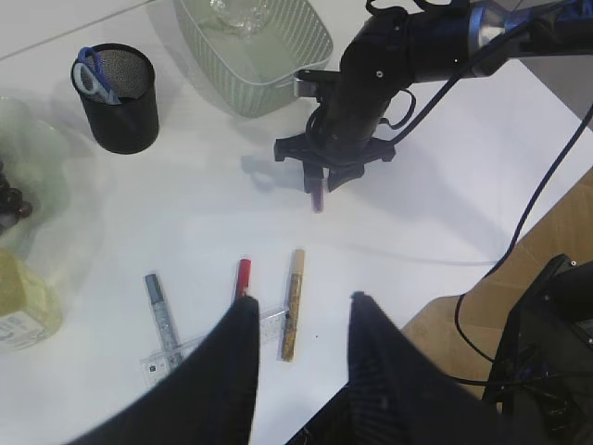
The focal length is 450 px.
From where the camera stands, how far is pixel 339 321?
542 mm

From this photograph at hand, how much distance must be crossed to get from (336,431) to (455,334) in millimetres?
970

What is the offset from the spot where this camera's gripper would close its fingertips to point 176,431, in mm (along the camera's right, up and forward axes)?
(-19, 1, -57)

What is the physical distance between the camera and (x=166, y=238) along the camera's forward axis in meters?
0.537

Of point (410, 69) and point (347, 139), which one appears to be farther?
point (347, 139)

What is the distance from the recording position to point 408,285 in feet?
1.901

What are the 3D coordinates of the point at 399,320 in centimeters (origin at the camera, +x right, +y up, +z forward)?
(12.5, -13.8, 55.9)

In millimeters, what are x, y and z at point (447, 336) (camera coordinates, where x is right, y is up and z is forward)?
(444, -383, 1358)

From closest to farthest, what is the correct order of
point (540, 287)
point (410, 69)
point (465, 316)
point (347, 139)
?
point (410, 69)
point (347, 139)
point (540, 287)
point (465, 316)

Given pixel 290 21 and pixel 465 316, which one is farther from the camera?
pixel 465 316

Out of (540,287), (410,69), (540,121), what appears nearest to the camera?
(410,69)

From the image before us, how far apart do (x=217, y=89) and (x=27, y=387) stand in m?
0.408

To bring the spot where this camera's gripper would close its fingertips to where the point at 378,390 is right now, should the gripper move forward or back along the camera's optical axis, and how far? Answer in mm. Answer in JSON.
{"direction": "back", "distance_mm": 35}

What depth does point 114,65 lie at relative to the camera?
0.530 meters

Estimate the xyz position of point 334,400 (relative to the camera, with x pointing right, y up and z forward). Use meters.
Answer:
(0.041, -0.216, 0.516)

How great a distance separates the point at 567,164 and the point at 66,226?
2.349 ft

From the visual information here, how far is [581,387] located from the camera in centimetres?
55.5

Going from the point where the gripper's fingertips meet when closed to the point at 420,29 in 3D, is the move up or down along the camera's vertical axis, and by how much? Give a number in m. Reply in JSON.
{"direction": "up", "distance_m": 0.171}

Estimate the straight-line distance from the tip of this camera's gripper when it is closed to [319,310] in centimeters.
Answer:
43.1

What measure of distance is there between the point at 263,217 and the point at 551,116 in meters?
0.517

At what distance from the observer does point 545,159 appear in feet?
2.333

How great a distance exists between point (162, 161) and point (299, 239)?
0.651 feet

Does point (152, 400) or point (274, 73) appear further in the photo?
point (274, 73)

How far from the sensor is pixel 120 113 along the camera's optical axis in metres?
0.488

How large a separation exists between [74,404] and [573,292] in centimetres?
57.1

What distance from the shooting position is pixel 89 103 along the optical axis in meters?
0.483

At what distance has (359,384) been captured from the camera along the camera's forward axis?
0.343ft
